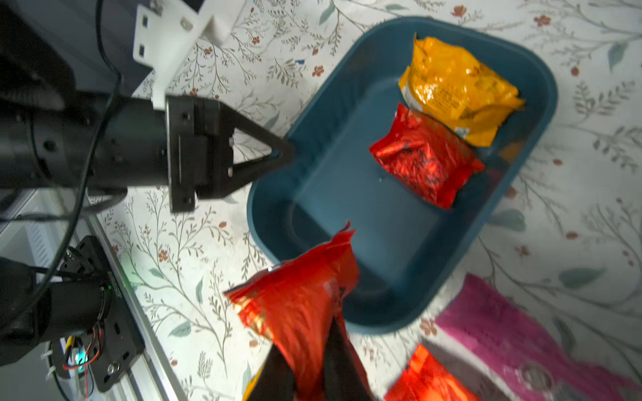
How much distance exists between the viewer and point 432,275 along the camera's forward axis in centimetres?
16.4

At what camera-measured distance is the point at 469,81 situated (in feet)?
0.620

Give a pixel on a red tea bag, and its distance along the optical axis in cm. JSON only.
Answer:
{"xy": [299, 306], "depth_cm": 7.7}

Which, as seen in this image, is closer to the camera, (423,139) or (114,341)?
(423,139)

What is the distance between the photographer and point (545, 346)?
145mm

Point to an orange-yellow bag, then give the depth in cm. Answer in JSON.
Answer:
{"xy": [454, 86], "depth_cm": 19.5}

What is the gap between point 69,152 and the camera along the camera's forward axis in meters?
0.121

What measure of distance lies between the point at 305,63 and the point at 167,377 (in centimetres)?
40.3

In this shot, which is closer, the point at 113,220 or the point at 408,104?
the point at 408,104

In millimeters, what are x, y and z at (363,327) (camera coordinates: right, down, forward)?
(36, 84, 154)

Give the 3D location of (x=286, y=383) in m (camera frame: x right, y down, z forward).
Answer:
(-0.007, 0.046, 0.060)

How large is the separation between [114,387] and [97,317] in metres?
0.081

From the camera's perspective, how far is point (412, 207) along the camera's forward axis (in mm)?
227

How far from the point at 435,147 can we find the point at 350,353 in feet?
0.591

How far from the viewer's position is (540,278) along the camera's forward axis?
18.9cm

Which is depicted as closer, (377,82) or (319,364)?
(319,364)

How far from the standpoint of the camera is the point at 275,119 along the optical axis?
304mm

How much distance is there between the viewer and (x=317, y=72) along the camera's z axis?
304mm

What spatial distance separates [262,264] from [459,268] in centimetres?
20.1
